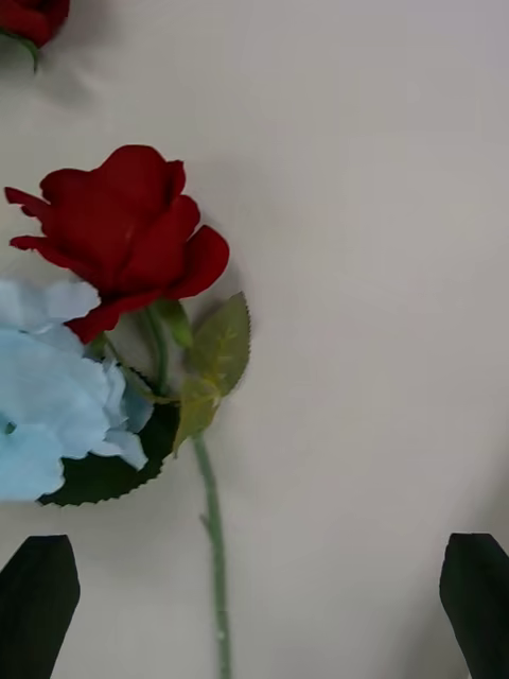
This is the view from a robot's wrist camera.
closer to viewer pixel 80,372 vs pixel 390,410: pixel 80,372
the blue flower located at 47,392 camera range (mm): 150
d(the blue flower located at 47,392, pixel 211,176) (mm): 145
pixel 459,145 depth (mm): 218
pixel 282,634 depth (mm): 232
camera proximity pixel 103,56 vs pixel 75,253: pixel 75,253
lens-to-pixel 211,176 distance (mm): 229
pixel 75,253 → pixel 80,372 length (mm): 53
